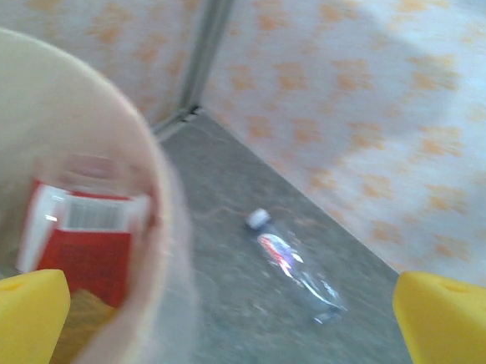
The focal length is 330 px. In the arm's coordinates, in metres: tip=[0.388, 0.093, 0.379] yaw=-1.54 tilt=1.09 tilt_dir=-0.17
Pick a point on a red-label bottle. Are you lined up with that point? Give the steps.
Red-label bottle: at (81, 230)
Where the gripper would land, going straight down: (124, 361)
Gap right in the image ≈ -0.051 m
Gap up in the image ≈ 0.041 m
Image right, in the arm's axes = (cos(yaw), sin(yaw)) = (cos(-1.54), sin(-1.54)) = (0.031, -1.000)
Image up, in the arm's axes = (-sin(yaw), cos(yaw)) = (1.000, 0.031)
Move = gap right · image right + gap up · image up = -0.051 · (0.031, -1.000) + 0.041 · (1.000, 0.031) = (0.039, 0.052) m
New position = tip + move = (0.388, 0.093) + (0.039, 0.052) = (0.427, 0.145) m
Distance to move = √(0.039² + 0.052²) = 0.065 m
Lined up (within 0.02 m)? 0.065 ≥ 0.02, so no
